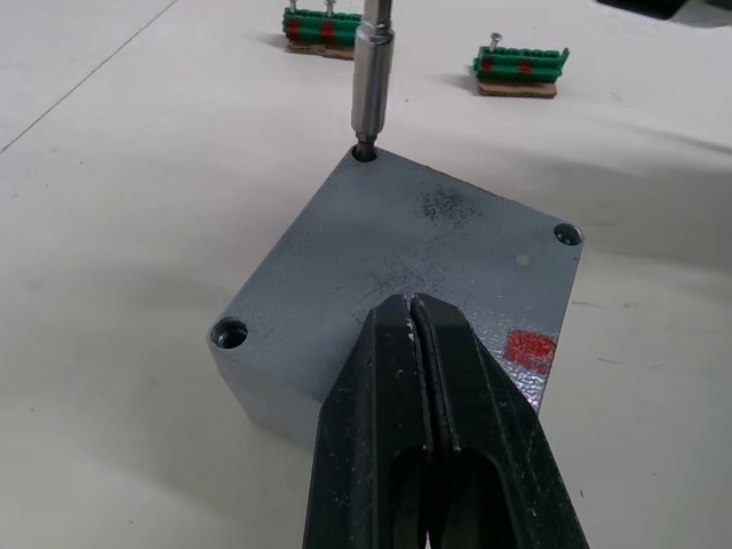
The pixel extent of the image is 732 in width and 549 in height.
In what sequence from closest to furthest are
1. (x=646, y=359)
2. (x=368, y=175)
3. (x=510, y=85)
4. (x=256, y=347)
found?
(x=256, y=347), (x=368, y=175), (x=646, y=359), (x=510, y=85)

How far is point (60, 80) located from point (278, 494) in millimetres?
242

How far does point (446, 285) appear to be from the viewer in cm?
10.9

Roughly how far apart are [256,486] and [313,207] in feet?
0.28

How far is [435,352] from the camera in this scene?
0.07 meters

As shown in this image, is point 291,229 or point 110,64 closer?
point 291,229

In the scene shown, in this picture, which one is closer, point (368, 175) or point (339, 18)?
point (368, 175)

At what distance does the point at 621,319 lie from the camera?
0.17 meters

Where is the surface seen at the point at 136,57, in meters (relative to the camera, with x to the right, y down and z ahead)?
(-0.131, -0.123, 0.253)

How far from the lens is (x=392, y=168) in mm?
130

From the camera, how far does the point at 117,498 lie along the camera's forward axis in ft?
0.43

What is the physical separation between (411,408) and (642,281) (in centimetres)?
16.3

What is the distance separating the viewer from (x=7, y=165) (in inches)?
7.94

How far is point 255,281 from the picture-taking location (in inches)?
4.18

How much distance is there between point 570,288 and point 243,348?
0.261 ft

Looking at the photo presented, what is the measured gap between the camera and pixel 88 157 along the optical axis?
0.21 m

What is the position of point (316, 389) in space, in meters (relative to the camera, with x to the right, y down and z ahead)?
(-0.010, 0.023, 0.091)

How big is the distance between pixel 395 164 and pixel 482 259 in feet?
0.13

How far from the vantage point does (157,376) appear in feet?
0.49

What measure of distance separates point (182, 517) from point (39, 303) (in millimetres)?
97

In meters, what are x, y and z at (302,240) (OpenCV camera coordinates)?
(-0.016, -0.008, 0.114)

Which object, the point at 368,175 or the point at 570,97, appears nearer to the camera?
the point at 368,175

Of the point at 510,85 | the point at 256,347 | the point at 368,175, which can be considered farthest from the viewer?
the point at 510,85
